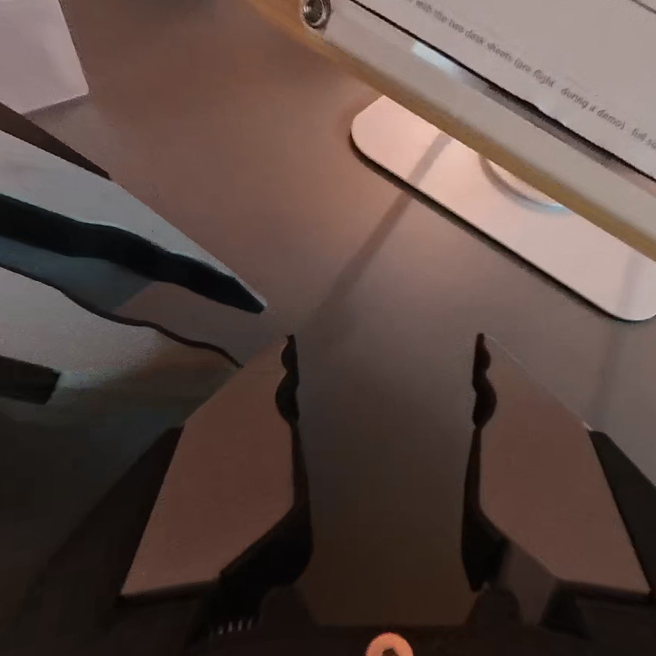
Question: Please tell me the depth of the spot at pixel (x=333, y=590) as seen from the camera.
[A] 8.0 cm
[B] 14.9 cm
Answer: [B] 14.9 cm

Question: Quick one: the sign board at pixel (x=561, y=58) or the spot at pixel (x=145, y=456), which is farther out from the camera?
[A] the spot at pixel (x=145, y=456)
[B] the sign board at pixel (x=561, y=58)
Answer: [B] the sign board at pixel (x=561, y=58)

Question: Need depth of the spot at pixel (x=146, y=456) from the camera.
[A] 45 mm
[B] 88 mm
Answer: [B] 88 mm

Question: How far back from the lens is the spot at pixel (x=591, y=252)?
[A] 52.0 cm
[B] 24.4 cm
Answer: [B] 24.4 cm

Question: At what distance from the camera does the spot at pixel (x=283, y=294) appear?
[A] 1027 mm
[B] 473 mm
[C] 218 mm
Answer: [C] 218 mm

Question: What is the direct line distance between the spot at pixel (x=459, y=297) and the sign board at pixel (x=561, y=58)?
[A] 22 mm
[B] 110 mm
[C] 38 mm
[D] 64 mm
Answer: [B] 110 mm

